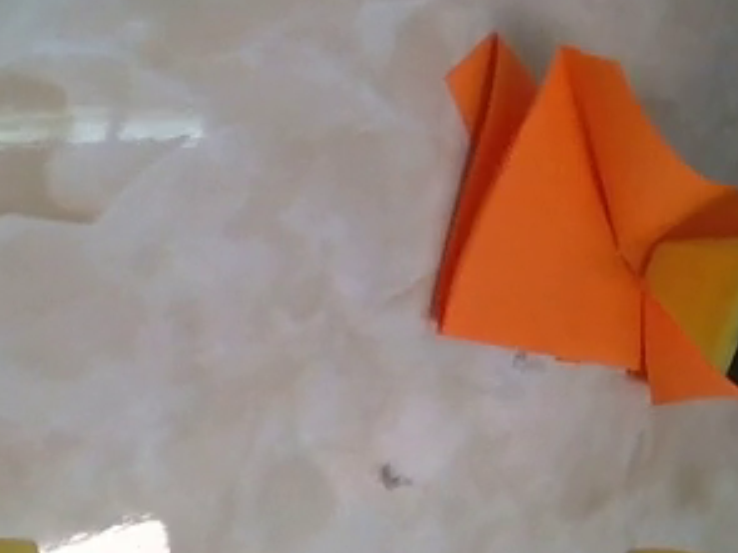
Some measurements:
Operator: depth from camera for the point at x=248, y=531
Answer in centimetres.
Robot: 21.1 cm
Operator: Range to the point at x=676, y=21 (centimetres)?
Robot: 29.7 cm
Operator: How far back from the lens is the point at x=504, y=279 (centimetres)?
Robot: 25.1 cm
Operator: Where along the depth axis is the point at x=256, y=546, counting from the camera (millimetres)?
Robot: 214 mm
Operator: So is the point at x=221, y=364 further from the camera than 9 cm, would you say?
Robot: yes
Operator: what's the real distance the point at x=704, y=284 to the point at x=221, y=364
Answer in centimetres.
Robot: 12.9 cm
